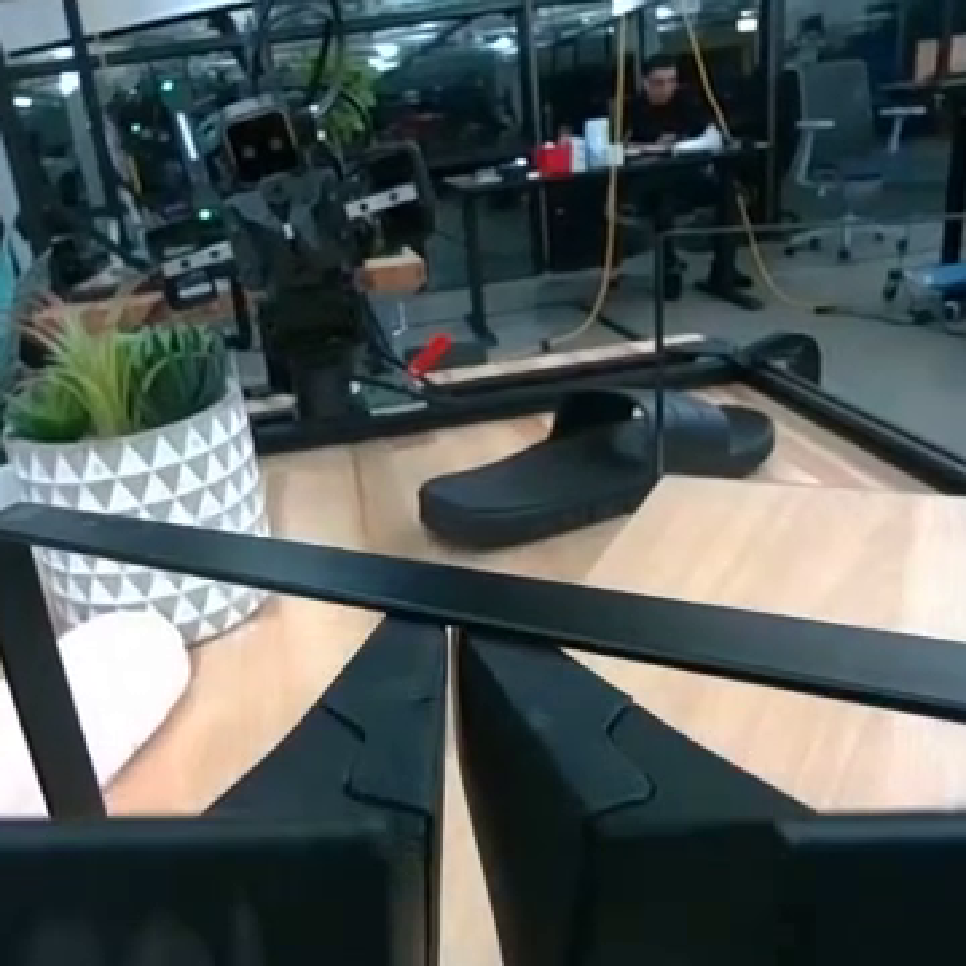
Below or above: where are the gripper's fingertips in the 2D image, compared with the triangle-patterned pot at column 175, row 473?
The gripper's fingertips appear below the triangle-patterned pot at column 175, row 473 in the 2D image.

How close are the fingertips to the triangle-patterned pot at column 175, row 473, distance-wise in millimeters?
Distance is 361mm.

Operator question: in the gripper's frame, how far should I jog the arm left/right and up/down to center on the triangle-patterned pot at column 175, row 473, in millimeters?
It's 116mm left and 100mm down in the gripper's frame.

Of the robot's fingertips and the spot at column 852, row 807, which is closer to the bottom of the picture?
The spot at column 852, row 807 is closer to the bottom edge than the robot's fingertips.

